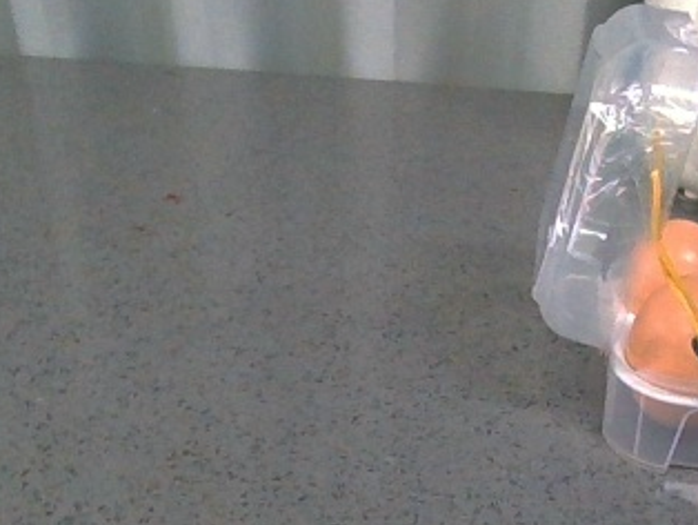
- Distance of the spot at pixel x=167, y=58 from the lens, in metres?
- Maybe 0.813 metres.
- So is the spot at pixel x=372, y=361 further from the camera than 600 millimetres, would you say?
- No
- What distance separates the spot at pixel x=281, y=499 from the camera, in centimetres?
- Close to 28.8 centimetres.
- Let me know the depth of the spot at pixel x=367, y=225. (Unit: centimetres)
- Estimated at 50.4 centimetres.
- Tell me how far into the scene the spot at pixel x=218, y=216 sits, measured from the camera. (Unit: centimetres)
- It's 51.1 centimetres away.
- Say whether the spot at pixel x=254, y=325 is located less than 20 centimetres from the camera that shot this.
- No
